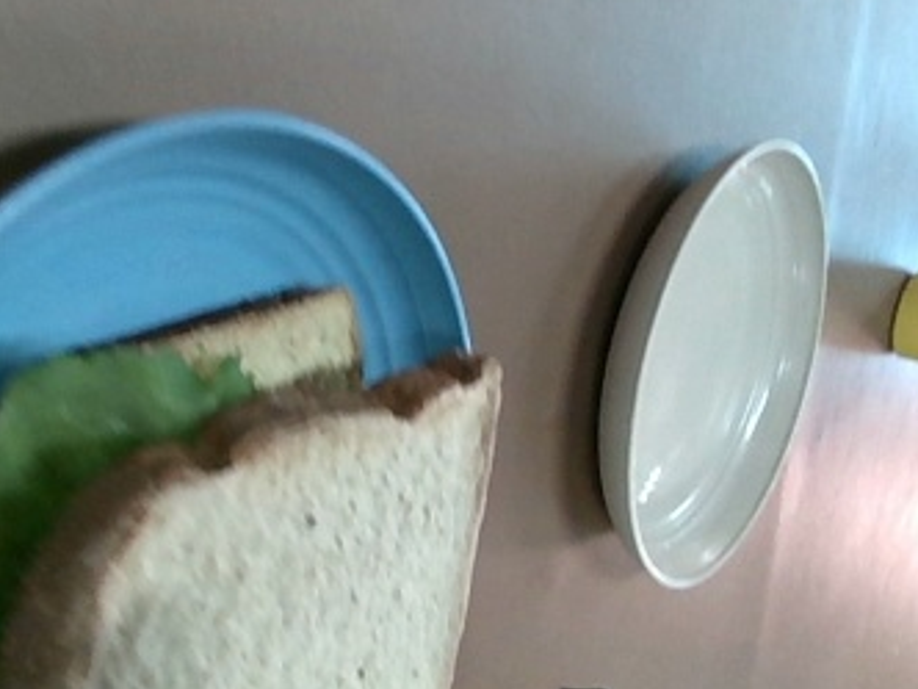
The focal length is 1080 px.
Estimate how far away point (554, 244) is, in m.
0.385
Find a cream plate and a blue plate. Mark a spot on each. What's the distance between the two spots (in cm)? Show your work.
Cream plate: pixel (720, 327), depth ~ 49.5 cm
Blue plate: pixel (183, 217), depth ~ 24.3 cm
Difference in the image plane ~ 22.0 cm
Depth difference = 49.5 - 24.3 = 25.2 cm
Straight-line distance = sqrt(difference in the image plane**2 + depth difference**2) = sqrt(22.0**2 + 25.2**2) = 33.5 cm
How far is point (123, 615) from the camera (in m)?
0.181
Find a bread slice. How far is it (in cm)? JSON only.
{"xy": [228, 659], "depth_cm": 20.6}
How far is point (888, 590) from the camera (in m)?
0.920
